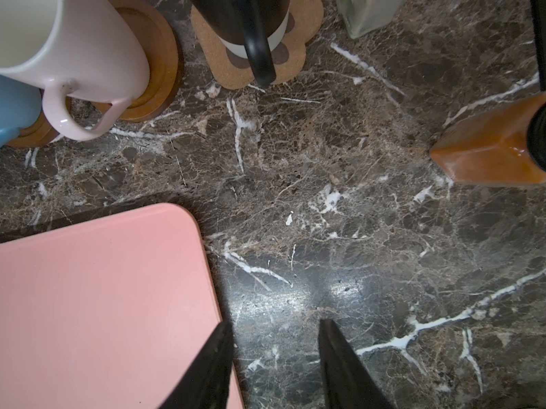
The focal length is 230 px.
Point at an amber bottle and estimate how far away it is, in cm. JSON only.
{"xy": [536, 139], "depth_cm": 12.9}
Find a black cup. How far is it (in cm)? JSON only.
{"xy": [243, 21], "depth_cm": 13.7}
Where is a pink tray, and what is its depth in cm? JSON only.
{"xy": [84, 311], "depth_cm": 26.8}
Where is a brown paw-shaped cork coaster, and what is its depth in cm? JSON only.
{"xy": [229, 67], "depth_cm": 22.7}
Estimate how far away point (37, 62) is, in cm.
13.4
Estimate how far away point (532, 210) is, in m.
0.22
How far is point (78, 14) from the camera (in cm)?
13.8
